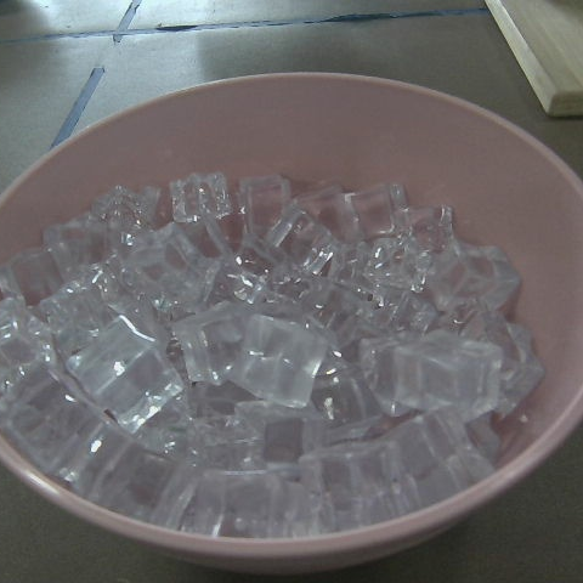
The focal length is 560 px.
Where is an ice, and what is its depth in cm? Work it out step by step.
Location: (282, 355)
Endpoints: (242, 348), (314, 372)
Apparent size = √((314 − 242)² + (372 − 348)²) = 76 px
Real size ≈ 2.4 cm
Depth = focal length × real size ÷ apparent size = 560 × 2.4 ÷ 76 = 17.7 cm
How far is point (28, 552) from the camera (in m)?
0.21
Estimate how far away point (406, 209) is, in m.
0.24
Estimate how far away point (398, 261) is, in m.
0.23
